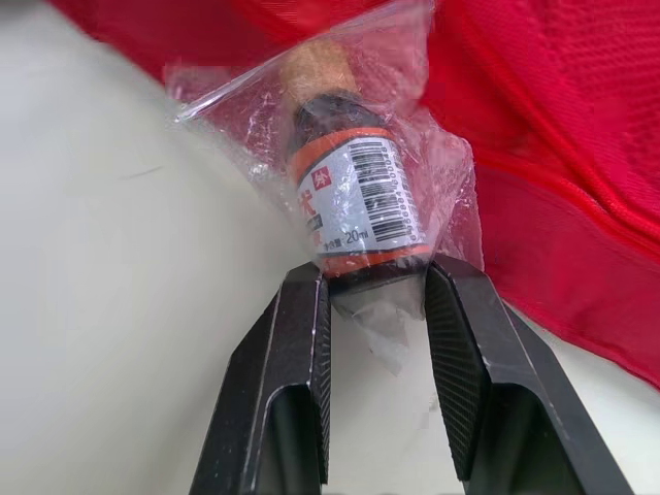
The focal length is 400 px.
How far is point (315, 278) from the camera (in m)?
0.08
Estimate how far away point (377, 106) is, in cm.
9.2
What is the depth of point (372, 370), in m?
0.10
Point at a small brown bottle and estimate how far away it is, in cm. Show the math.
Location: (344, 167)
Endpoints: (293, 181), (396, 146)
Size in pixels = sqrt((396 - 293)^2 + (181 - 146)^2) = 109 px
Real size ≈ 2.4 cm
Distance from the camera = focal length * real size / size in pixels = 400 * 2.4 / 109 = 8.8 cm
